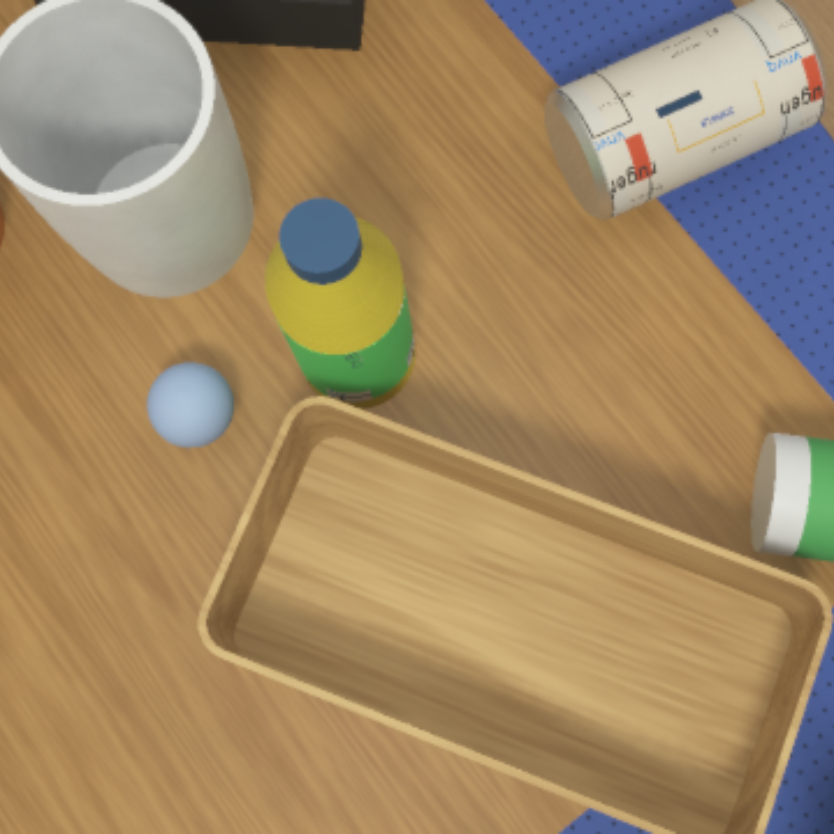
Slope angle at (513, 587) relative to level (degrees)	0
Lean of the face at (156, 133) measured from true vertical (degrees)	6
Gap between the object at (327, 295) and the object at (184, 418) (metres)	0.033
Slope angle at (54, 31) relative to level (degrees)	90
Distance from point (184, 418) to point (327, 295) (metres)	0.124
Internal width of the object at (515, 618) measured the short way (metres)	0.112
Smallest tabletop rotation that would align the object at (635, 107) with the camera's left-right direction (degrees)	25
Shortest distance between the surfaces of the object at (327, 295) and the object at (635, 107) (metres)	0.102
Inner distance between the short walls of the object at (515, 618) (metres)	0.239
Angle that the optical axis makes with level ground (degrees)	76
